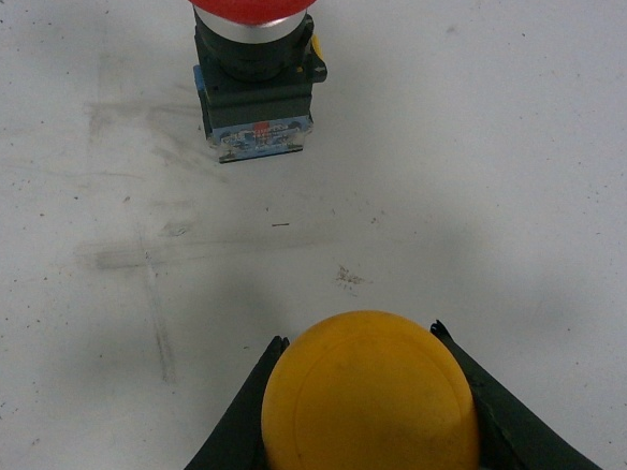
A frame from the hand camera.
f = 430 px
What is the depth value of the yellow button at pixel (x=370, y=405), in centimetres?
6.9 cm
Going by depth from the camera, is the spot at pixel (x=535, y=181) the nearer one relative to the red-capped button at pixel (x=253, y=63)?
nope
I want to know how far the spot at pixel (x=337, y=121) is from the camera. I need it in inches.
6.6 in
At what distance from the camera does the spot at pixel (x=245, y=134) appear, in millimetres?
142 mm
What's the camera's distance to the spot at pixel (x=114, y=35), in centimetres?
16.7 cm
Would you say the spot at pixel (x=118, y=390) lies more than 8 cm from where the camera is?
yep
